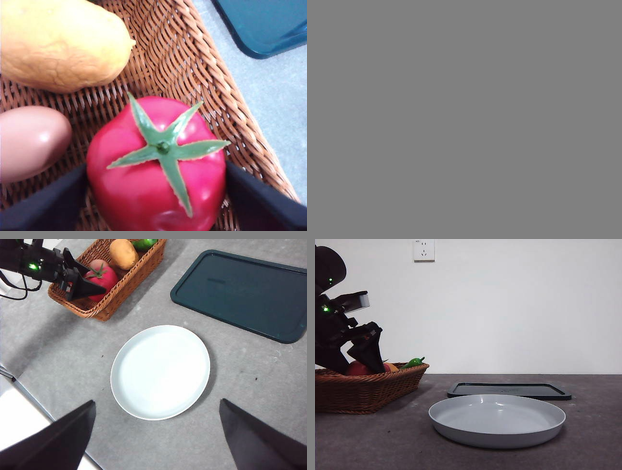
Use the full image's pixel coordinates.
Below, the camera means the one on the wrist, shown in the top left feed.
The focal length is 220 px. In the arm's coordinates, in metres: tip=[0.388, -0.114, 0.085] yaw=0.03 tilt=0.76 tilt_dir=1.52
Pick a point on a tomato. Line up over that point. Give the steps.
Tomato: at (158, 192)
Going straight down, the gripper lands at: (158, 168)
Error right in the image ≈ -0.002 m
Error up in the image ≈ -0.015 m
Image right, in the arm's axes = (cos(yaw), sin(yaw)) = (cos(0.03), sin(0.03)) = (1.000, 0.030)
Image up, in the arm's axes = (-sin(yaw), cos(yaw)) = (-0.030, 1.000)
Move = error right · image right + error up · image up = -0.002 · (1.000, 0.030) + (-0.015) · (-0.030, 1.000) = (-0.002, -0.015) m
Goal = tip + move = (0.388, -0.114) + (-0.002, -0.015) = (0.386, -0.129) m
Distance to move = √((-0.002)² + (-0.015)²) = 0.015 m
Lined up already (within 0.02 m)? 0.015 < 0.02, so yes
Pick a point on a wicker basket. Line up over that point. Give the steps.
Wicker basket: at (221, 86)
Going straight down, the gripper lands at: (158, 168)
Error right in the image ≈ 0.040 m
Error up in the image ≈ 0.051 m
Image right, in the arm's axes = (cos(yaw), sin(yaw)) = (cos(0.03), sin(0.03)) = (1.000, 0.030)
Image up, in the arm's axes = (-sin(yaw), cos(yaw)) = (-0.030, 1.000)
Move = error right · image right + error up · image up = 0.040 · (1.000, 0.030) + 0.051 · (-0.030, 1.000) = (0.038, 0.052) m
Goal = tip + move = (0.388, -0.114) + (0.038, 0.052) = (0.426, -0.062) m
Distance to move = √(0.038² + 0.052²) = 0.064 m
Lined up already (within 0.02 m)? 0.064 ≥ 0.02, so no
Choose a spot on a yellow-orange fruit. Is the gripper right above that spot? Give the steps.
Yellow-orange fruit: at (57, 43)
Going straight down, the gripper lands at: (158, 168)
Error right in the image ≈ -0.061 m
Error up in the image ≈ 0.070 m
Image right, in the arm's axes = (cos(yaw), sin(yaw)) = (cos(0.03), sin(0.03)) = (1.000, 0.030)
Image up, in the arm's axes = (-sin(yaw), cos(yaw)) = (-0.030, 1.000)
Move = error right · image right + error up · image up = -0.061 · (1.000, 0.030) + 0.070 · (-0.030, 1.000) = (-0.063, 0.068) m
Goal = tip + move = (0.388, -0.114) + (-0.063, 0.068) = (0.325, -0.046) m
Distance to move = √((-0.063)² + 0.068²) = 0.093 m
Lined up (within 0.02 m)? 0.093 ≥ 0.02, so no
